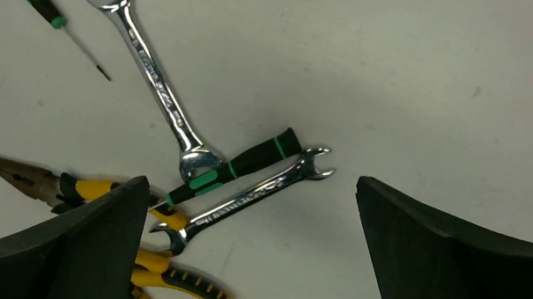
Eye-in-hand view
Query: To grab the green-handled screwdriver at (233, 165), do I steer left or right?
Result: left
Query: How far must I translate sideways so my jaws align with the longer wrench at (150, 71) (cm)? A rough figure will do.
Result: 7 centimeters left
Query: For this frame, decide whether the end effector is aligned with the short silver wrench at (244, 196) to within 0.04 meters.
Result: no
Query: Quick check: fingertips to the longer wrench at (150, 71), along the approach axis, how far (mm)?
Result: 103 millimeters
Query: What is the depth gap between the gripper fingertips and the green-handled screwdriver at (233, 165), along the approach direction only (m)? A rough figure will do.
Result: 0.05 meters
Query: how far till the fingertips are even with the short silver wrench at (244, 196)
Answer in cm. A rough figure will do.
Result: 5 centimeters
